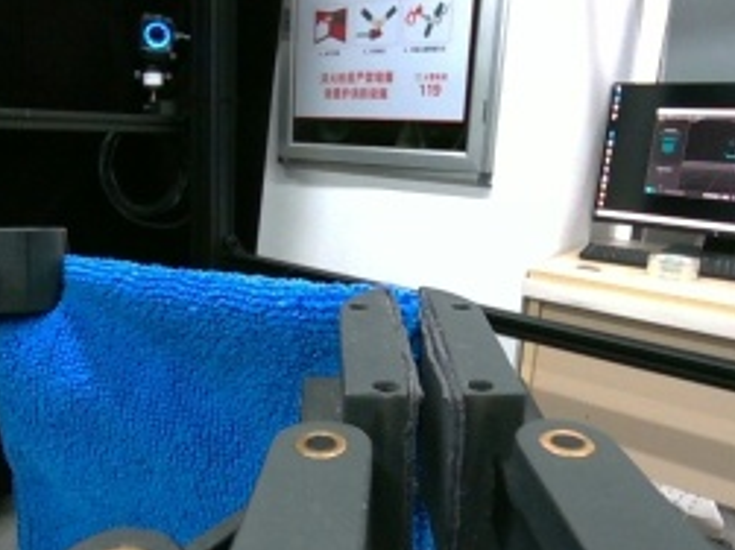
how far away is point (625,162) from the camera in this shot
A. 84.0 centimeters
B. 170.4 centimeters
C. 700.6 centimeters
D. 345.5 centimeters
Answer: B. 170.4 centimeters
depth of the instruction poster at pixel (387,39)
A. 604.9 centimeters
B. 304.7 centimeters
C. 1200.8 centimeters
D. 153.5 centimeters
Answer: D. 153.5 centimeters
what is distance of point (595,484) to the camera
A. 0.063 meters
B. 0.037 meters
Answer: A. 0.063 meters
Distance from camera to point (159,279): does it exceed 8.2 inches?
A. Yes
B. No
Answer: B. No
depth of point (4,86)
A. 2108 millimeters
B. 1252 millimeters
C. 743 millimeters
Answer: B. 1252 millimeters
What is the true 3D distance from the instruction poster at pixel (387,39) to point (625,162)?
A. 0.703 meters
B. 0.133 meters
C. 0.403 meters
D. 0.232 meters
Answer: A. 0.703 meters
